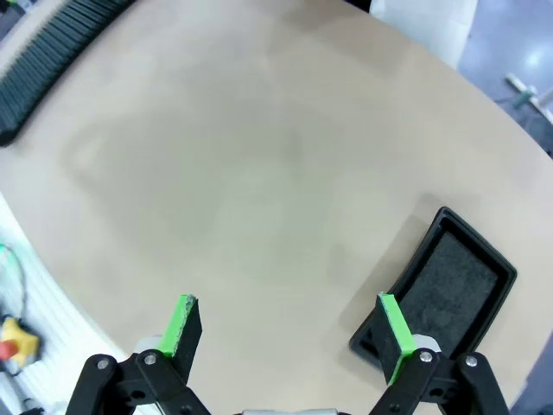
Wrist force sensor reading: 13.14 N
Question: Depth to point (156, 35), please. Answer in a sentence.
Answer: I'd estimate 40.1 centimeters.

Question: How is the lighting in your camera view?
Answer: Bright, with soft shadows

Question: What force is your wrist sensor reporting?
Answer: My wrist force sensor is reporting 13.14 N.

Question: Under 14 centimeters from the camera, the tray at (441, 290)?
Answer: no

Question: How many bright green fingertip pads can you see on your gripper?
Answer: Two green pads

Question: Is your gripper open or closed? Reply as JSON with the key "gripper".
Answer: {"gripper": "open"}

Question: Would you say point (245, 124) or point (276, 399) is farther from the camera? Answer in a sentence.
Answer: I think point (245, 124).

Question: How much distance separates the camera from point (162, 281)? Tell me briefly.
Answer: Around 34.2 centimeters.

